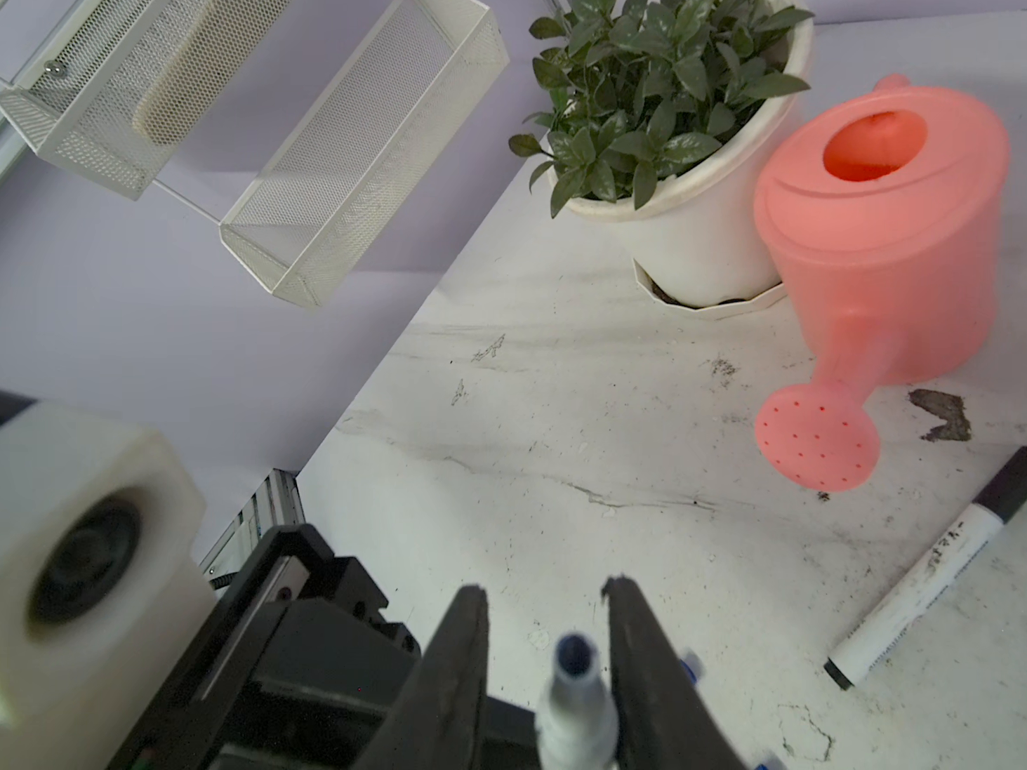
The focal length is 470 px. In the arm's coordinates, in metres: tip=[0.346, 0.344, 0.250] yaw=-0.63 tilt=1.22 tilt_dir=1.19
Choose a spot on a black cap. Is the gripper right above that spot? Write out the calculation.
Black cap: pixel (1023, 473)
Going straight down, the gripper lands at: (789, 685)
Error right in the image: about 0.127 m
Error up in the image: about 0.068 m
Image right, in the arm's axes = (cos(yaw), sin(yaw)) = (cos(-0.63), sin(-0.63)) = (0.808, -0.589)
Image up, in the arm's axes = (-sin(yaw), cos(yaw)) = (0.589, 0.808)
Move = error right * image right + error up * image up = 0.127 * (0.808, -0.589) + 0.068 * (0.589, 0.808) = (0.143, -0.020) m
Target = tip + move = (0.346, 0.344) + (0.143, -0.020) = (0.489, 0.324) m
Distance to move = sqrt(0.143^2 + (-0.020)^2) = 0.144 m
Lined up (within 0.02 m)? 0.144 >= 0.02, so no
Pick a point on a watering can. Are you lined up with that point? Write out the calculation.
Watering can: pixel (879, 189)
Going straight down, the gripper lands at: (789, 685)
Error right in the image: about 0.113 m
Error up in the image: about 0.153 m
Image right, in the arm's axes = (cos(yaw), sin(yaw)) = (cos(-0.63), sin(-0.63)) = (0.808, -0.589)
Image up, in the arm's axes = (-sin(yaw), cos(yaw)) = (0.589, 0.808)
Move = error right * image right + error up * image up = 0.113 * (0.808, -0.589) + 0.153 * (0.589, 0.808) = (0.181, 0.057) m
Target = tip + move = (0.346, 0.344) + (0.181, 0.057) = (0.527, 0.401) m
Distance to move = sqrt(0.181^2 + 0.057^2) = 0.190 m
Lined up (within 0.02 m)? 0.190 >= 0.02, so no
